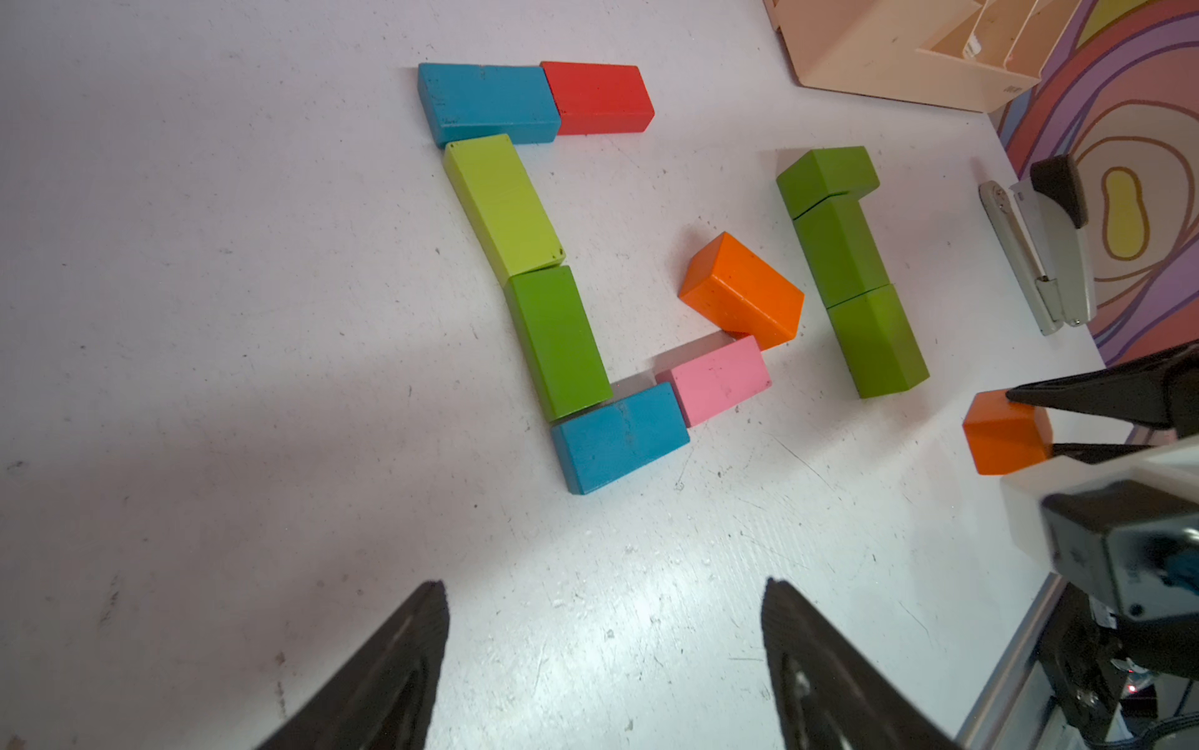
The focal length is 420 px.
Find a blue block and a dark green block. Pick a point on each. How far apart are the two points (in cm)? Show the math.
Blue block: pixel (622, 435), depth: about 18.3 cm
Dark green block: pixel (568, 373), depth: about 18.0 cm
Difference across the image: about 3.4 cm
Depth difference = 18.3 - 18.0 = 0.3 cm
Total distance = sqrt(difference across the image^2 + depth difference^2) = sqrt(3.4^2 + 0.3^2) = 3.4 cm
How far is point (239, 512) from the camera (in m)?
0.137
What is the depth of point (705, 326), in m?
0.236
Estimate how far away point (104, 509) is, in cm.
12.4
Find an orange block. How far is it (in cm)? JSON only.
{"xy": [734, 290], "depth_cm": 21.2}
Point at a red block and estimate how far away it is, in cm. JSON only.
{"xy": [601, 97], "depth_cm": 22.1}
